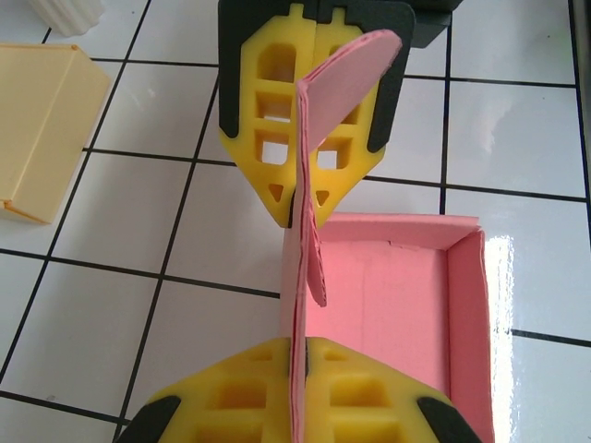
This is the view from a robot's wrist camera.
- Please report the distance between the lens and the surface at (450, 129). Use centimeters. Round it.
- around 29cm
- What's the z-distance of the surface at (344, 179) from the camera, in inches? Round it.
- around 5in
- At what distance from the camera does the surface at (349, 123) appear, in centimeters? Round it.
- around 11cm
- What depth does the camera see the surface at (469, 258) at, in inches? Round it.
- around 9in
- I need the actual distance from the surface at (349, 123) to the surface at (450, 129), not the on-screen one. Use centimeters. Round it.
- around 21cm
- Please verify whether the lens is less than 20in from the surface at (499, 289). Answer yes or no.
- yes
